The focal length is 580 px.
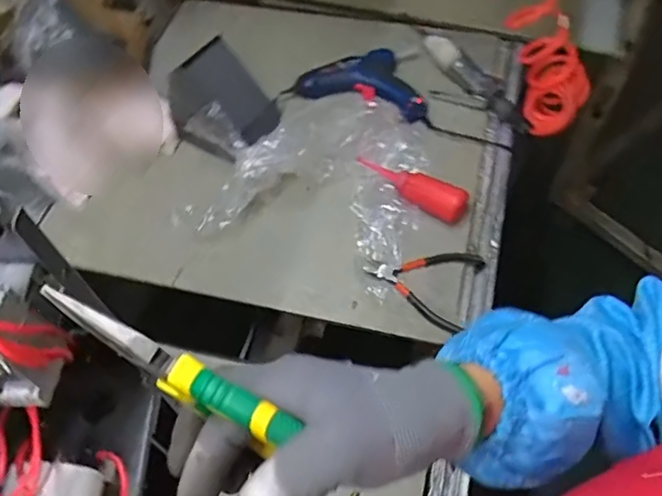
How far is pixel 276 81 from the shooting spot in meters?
1.207

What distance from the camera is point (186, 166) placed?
916 mm

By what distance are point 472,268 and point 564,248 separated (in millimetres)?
958

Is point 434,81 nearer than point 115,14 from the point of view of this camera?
Yes

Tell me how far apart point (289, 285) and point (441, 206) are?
9.27 inches

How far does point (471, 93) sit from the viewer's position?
0.967 metres

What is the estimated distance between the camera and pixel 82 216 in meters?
0.792

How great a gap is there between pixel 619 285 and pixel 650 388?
1409mm

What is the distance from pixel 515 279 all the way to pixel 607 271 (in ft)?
0.811

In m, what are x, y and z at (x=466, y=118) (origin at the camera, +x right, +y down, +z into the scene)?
(0.220, -0.211, 0.939)

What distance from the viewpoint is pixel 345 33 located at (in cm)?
111.1

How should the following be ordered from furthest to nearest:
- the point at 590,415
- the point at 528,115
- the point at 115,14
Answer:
the point at 115,14
the point at 528,115
the point at 590,415

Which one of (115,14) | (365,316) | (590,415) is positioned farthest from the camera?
(115,14)

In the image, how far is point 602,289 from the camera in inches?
64.07

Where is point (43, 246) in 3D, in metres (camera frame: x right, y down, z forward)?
(-0.153, -0.001, 0.307)

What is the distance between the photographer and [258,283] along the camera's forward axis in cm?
76.2

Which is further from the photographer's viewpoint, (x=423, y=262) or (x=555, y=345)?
(x=423, y=262)

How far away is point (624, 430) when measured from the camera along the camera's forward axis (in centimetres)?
34.9

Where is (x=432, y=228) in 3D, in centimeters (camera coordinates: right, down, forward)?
(14.7, -2.8, 83.5)

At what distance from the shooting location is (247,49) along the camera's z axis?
1.200 meters

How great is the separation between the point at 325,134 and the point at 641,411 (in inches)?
23.26

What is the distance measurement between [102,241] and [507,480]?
2.068ft

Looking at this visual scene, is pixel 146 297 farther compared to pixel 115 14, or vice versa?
pixel 115 14
